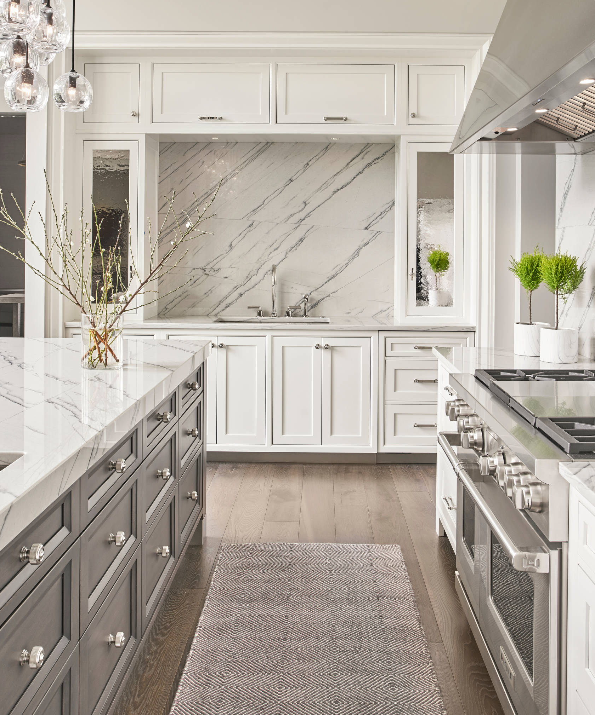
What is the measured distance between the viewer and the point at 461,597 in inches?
91.9

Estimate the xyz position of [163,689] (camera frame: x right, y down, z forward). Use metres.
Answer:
(-0.38, 0.95, 1.98)

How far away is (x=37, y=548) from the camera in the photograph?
1.16 meters

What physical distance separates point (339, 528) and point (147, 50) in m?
2.93

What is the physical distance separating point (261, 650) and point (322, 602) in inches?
14.6

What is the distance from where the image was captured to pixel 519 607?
5.09 ft

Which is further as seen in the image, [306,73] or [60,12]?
[306,73]

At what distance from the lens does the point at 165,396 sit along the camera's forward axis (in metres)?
2.06

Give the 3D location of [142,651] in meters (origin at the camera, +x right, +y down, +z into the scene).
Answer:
(-0.49, 0.93, 2.17)

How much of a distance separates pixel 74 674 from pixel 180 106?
11.2 ft

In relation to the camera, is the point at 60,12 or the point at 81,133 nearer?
the point at 60,12

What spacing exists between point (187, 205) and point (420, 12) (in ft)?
6.35

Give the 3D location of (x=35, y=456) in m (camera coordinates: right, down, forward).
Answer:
(-0.48, 0.18, 1.25)

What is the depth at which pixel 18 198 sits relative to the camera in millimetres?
5997

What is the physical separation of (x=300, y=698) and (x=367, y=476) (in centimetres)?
208

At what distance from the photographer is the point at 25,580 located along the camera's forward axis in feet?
3.79

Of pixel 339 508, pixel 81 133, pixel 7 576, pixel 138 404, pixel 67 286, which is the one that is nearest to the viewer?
pixel 7 576

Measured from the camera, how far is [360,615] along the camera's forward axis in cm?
239

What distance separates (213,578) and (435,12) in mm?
3268

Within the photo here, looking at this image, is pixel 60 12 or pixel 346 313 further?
pixel 346 313

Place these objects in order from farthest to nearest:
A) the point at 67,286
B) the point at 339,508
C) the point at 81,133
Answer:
the point at 81,133, the point at 339,508, the point at 67,286

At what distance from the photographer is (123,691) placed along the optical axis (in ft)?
6.31

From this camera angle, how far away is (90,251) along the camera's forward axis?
153 inches
